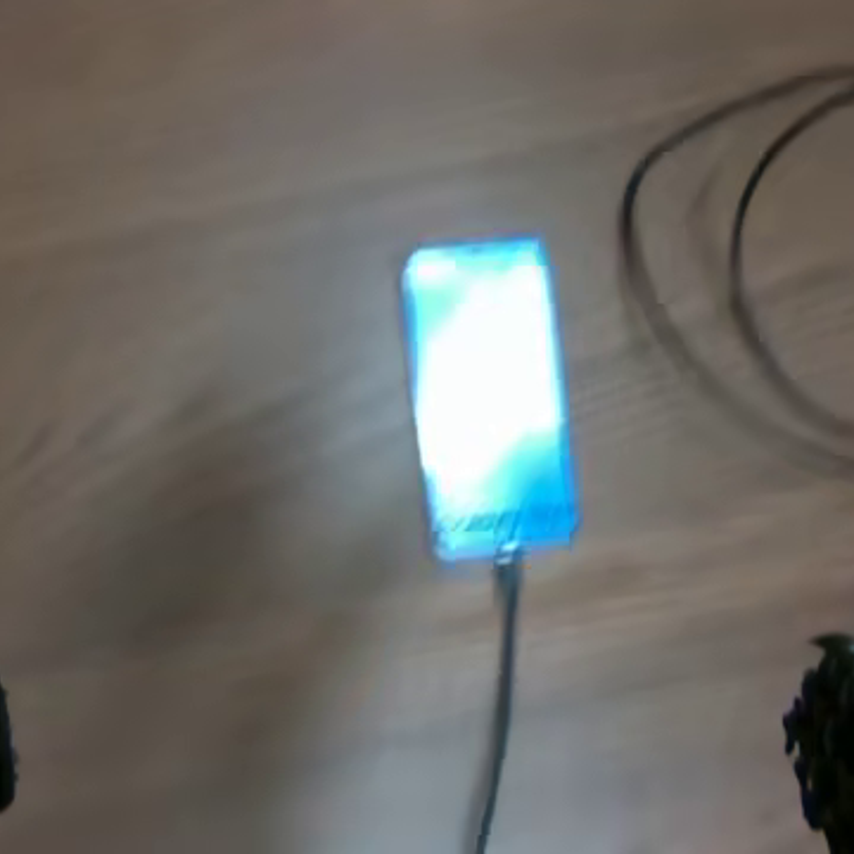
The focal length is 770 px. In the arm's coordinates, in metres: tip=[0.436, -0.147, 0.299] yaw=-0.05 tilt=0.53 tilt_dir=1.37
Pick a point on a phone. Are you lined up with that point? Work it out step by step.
Phone: pixel (478, 285)
Where the gripper would land: (326, 531)
Gap right in the picture ≈ 0.077 m
Gap up in the picture ≈ 0.128 m
Picture right, in the arm's axes = (cos(yaw), sin(yaw)) = (cos(-0.05), sin(-0.05)) = (0.999, -0.050)
Picture up, in the arm's axes = (-sin(yaw), cos(yaw)) = (0.050, 0.999)
Move = gap right × picture right + gap up × picture up = 0.077 × (0.999, -0.050) + 0.128 × (0.050, 0.999) = (0.083, 0.124) m
New position = tip + move = (0.436, -0.147) + (0.083, 0.124) = (0.519, -0.023) m
Length of the move = √(0.083² + 0.124²) = 0.149 m
Lined up (within 0.02 m)? 0.149 ≥ 0.02, so no
